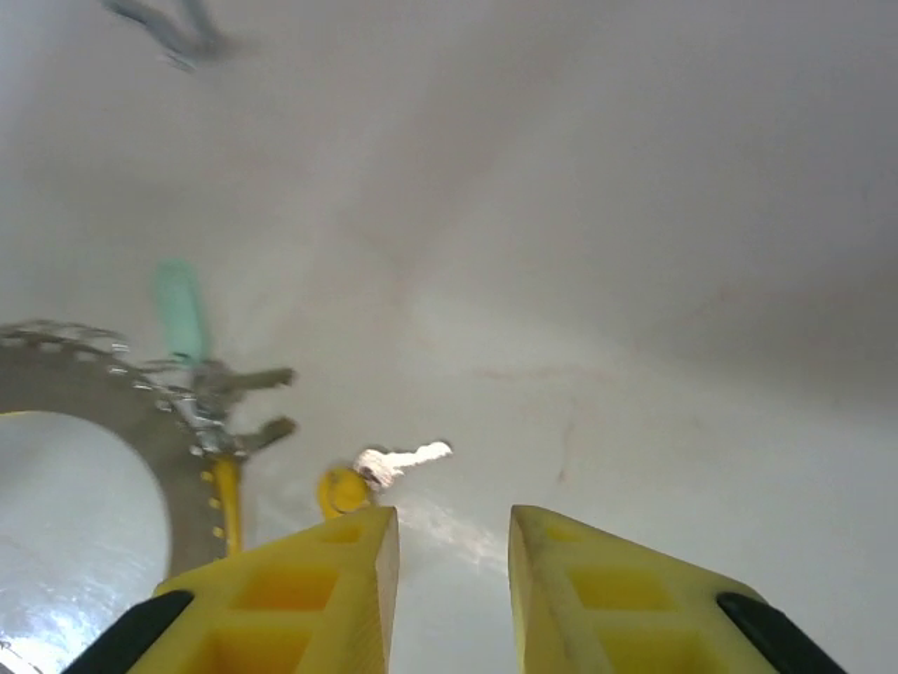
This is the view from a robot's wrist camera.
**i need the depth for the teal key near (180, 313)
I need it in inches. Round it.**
9 inches

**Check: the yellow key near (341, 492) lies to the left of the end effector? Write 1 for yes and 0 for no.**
1

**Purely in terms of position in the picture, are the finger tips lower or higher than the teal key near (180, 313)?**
lower

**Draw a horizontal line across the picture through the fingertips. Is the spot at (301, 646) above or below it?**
below

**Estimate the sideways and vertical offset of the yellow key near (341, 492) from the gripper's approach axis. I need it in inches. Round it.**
left by 2 inches, then down by 3 inches

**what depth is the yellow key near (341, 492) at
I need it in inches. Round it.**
8 inches

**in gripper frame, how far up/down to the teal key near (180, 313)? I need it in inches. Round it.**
down by 1 inch

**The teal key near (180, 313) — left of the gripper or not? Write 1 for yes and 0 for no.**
1

